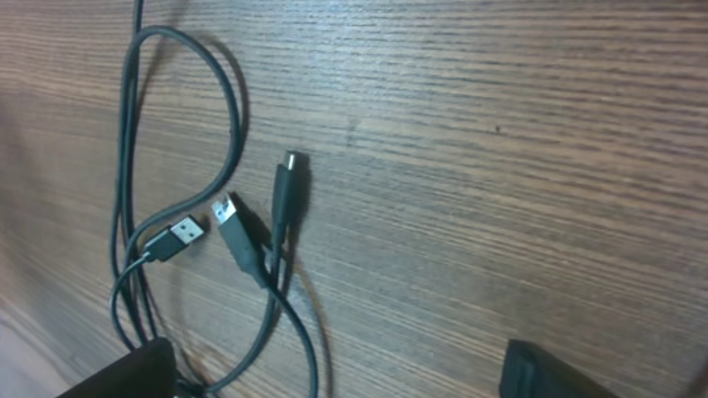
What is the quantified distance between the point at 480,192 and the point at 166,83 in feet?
0.531

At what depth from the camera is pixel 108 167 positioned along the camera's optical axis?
25.3cm

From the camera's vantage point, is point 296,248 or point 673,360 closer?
point 673,360

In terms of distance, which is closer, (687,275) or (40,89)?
(687,275)

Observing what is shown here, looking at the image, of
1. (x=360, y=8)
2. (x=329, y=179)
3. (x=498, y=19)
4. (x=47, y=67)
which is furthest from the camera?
(x=47, y=67)

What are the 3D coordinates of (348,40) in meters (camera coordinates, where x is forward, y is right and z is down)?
(0.157, -0.002, -0.058)

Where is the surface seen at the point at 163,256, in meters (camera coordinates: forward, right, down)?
(0.224, -0.102, 0.031)

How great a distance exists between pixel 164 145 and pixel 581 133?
7.55 inches

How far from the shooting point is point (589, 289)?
134 mm

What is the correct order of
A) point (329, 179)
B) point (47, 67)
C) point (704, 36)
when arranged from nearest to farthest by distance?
1. point (704, 36)
2. point (329, 179)
3. point (47, 67)

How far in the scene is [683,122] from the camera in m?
0.114

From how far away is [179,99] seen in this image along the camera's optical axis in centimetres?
20.9

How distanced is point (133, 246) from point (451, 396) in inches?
7.64

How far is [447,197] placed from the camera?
0.495ft

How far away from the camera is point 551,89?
0.128m

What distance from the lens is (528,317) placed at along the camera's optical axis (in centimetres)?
14.5

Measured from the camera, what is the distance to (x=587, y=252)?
0.132 meters

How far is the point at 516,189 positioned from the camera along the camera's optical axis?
0.455 ft

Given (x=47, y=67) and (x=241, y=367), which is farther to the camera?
(x=47, y=67)

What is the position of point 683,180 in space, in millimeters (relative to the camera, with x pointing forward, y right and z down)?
(116, 89, -5)

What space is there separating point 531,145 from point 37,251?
36.4 centimetres

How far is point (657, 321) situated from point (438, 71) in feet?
0.333

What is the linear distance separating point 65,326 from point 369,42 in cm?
33.5
